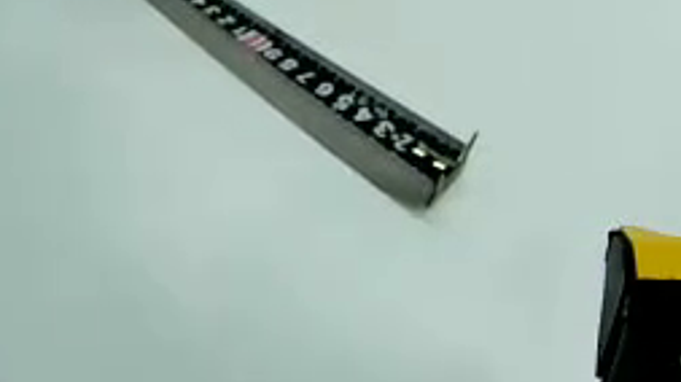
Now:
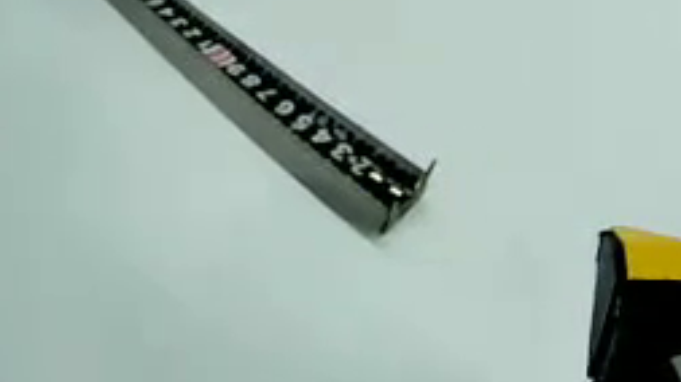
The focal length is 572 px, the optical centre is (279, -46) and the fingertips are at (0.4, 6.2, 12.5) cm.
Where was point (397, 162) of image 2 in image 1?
[438, 137]
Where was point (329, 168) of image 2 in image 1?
[372, 144]
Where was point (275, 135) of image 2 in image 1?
[317, 116]
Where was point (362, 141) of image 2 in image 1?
[403, 118]
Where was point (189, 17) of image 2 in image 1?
[222, 5]
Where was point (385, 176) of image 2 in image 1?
[428, 151]
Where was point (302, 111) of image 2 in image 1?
[342, 92]
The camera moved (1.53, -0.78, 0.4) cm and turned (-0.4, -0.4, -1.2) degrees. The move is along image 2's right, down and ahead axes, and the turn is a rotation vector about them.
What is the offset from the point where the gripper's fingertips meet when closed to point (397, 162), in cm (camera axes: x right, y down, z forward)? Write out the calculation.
Same point in image 1: (438, 137)
Lens distortion: too large to triangulate
Depth by eye ≈ 19.2 cm
Right of the camera ≈ 4.2 cm
Down from the camera ≈ 7.5 cm
Offset = (right, down, depth) − fingertips = (4.2, 7.5, 19.2) − (0.4, 6.2, 12.5) = (3.8, 1.3, 6.7) cm
If I closed now, would that point be between the fingertips? no
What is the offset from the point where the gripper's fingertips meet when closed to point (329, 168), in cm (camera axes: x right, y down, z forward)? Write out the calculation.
Same point in image 1: (372, 144)
Lens distortion: small
Without the rotation = (372, 144) rotated by (0.4, 0.4, 1.2) degrees = (372, 142)
Shift in x = 372 − 329 = 43 px
Pixels from centre = 372 − 279 = 93 px
Depth = (focal length × move right − pixels from centre × move ahead) ÷ shift = (572 × 1.53 − 93 × 0.4) ÷ 43 = (875.16 − 37.2) ÷ 43 = 837.96 ÷ 43 = 19.5 cm
Right of the camera ≈ 1.8 cm
Down from the camera ≈ 7.7 cm
Offset = (right, down, depth) − fingertips = (1.8, 7.7, 19.5) − (0.4, 6.2, 12.5) = (1.4, 1.5, 7.0) cm
If I closed now, would that point be between the fingertips? no
